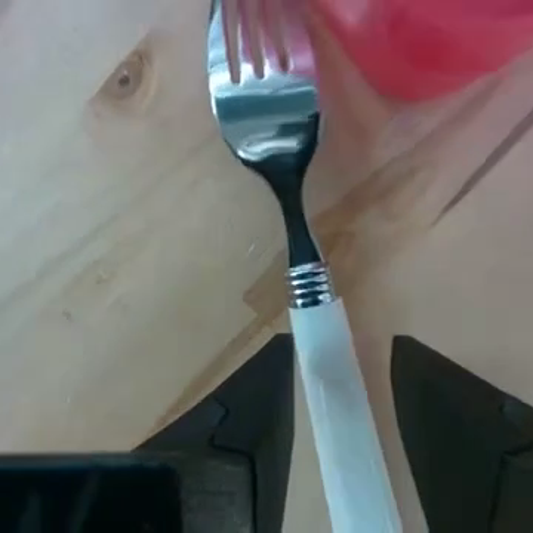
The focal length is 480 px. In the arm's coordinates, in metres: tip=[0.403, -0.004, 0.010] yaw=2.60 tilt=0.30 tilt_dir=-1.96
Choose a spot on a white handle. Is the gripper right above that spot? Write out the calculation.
White handle: pixel (363, 508)
Where the gripper would land: (343, 350)
Error right in the image ≈ 0.005 m
Error up in the image ≈ -0.039 m
Image right, in the arm's axes = (cos(yaw), sin(yaw)) = (cos(2.60), sin(2.60)) = (-0.857, 0.516)
Image up, in the arm's axes = (-sin(yaw), cos(yaw)) = (-0.516, -0.857)
Move = error right * image right + error up * image up = 0.005 * (-0.857, 0.516) + (-0.039) * (-0.516, -0.857) = (0.016, 0.036) m
New position = tip + move = (0.403, -0.004) + (0.016, 0.036) = (0.419, 0.032) m
Length of the move = sqrt(0.016^2 + 0.036^2) = 0.039 m
Lined up (within 0.02 m)? 0.039 >= 0.02, so no
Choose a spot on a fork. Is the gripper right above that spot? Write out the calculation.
Fork: pixel (264, 102)
Where the gripper would land: (343, 350)
Error right in the image ≈ -0.018 m
Error up in the image ≈ 0.058 m
Image right, in the arm's axes = (cos(yaw), sin(yaw)) = (cos(2.60), sin(2.60)) = (-0.857, 0.516)
Image up, in the arm's axes = (-sin(yaw), cos(yaw)) = (-0.516, -0.857)
Move = error right * image right + error up * image up = -0.018 * (-0.857, 0.516) + 0.058 * (-0.516, -0.857) = (-0.015, -0.059) m
New position = tip + move = (0.403, -0.004) + (-0.015, -0.059) = (0.388, -0.063) m
Length of the move = sqrt((-0.015)^2 + (-0.059)^2) = 0.061 m
Lined up (within 0.02 m)? 0.061 >= 0.02, so no
